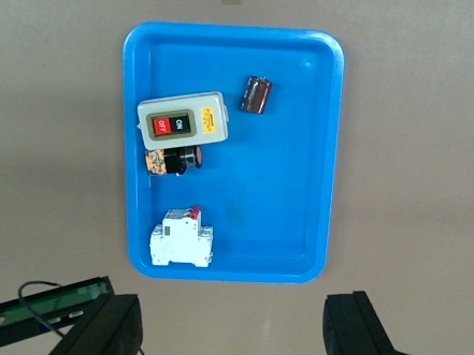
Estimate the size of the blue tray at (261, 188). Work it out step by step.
Physical span ≈ 33.2 cm
Opposite edges: (224, 280), (235, 26)
Span in pixels = √((235 − 224)² + (280 − 26)²) = 254 px
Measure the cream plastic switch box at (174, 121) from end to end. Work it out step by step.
Physical span ≈ 10.4 cm
Opposite edges: (139, 126), (227, 115)
Span in pixels = √((227 − 139)² + (126 − 115)²) = 89 px
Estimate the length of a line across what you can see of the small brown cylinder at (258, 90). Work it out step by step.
Physical span ≈ 4.3 cm
Opposite edges: (251, 112), (262, 78)
Span in pixels = √((262 − 251)² + (112 − 78)²) = 36 px
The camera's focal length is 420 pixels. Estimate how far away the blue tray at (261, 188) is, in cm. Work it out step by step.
Distance = focal length × physical span / span in pixels = 420 × 33.2 / 254 = 54.9 cm
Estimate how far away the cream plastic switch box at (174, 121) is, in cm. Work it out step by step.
Distance = focal length × physical span / span in pixels = 420 × 10.4 / 89 = 49.1 cm
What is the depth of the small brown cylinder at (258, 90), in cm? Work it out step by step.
Distance = focal length × physical span / span in pixels = 420 × 4.3 / 36 = 50.2 cm
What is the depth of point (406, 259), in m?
0.594
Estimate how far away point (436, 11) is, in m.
0.510
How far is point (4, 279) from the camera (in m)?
0.595
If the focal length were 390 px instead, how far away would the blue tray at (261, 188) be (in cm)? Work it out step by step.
Distance = focal length × physical span / span in pixels = 390 × 33.2 / 254 = 51.0 cm
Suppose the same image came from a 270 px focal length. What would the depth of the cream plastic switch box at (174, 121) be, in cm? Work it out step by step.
Distance = focal length × physical span / span in pixels = 270 × 10.4 / 89 = 31.6 cm
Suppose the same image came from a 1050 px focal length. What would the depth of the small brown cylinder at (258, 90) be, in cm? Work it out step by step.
Distance = focal length × physical span / span in pixels = 1050 × 4.3 / 36 = 125.4 cm
